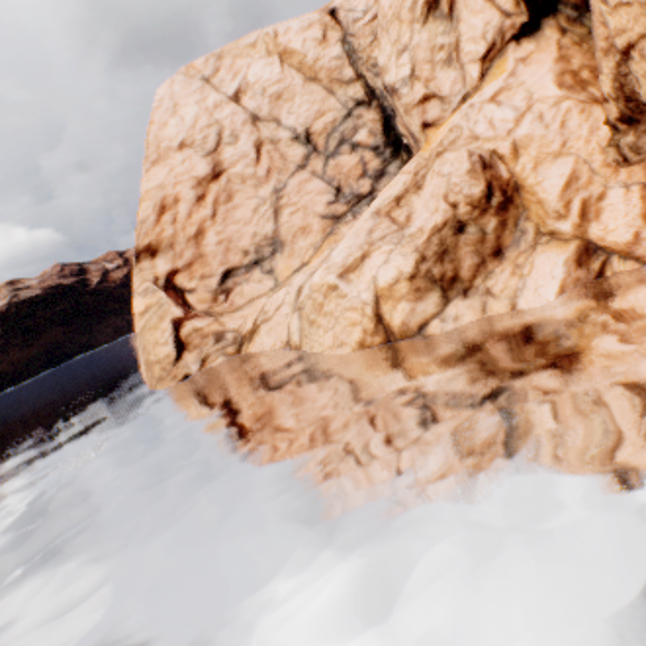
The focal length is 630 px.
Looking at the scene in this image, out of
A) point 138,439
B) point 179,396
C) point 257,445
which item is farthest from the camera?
point 179,396

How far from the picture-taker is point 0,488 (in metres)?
40.4

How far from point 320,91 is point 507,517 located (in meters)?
49.5

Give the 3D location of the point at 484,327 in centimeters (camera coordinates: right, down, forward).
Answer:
(779, 7, 3047)

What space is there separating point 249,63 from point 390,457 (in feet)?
170

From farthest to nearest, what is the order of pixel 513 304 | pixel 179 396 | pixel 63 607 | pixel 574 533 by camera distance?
1. pixel 179 396
2. pixel 513 304
3. pixel 63 607
4. pixel 574 533

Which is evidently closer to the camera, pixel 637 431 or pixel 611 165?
pixel 637 431

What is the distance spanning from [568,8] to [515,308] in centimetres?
2315

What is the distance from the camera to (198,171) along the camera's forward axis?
60.9 metres

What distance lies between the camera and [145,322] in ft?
180

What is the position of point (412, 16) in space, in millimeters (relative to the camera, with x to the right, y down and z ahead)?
(6702, -23107, 44319)

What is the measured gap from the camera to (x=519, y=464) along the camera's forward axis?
18.0 m

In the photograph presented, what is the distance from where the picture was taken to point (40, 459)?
1717 inches

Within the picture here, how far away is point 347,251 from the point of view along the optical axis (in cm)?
3860

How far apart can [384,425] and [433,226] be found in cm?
1424

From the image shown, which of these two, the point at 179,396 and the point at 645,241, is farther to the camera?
the point at 179,396

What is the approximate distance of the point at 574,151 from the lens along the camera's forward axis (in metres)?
32.5

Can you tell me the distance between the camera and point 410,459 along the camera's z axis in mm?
21079

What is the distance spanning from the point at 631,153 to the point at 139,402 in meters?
36.8

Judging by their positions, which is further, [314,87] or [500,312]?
[314,87]

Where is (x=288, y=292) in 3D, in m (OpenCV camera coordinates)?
(-2.59, -2.54, 47.57)

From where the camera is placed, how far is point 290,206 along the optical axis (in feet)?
188

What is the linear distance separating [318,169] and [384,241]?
23.2 m
